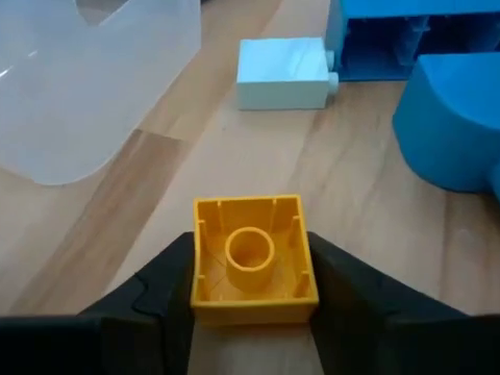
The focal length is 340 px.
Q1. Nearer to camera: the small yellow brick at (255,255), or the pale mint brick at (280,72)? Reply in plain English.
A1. I'd say the small yellow brick.

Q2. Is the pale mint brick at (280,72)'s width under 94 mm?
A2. yes

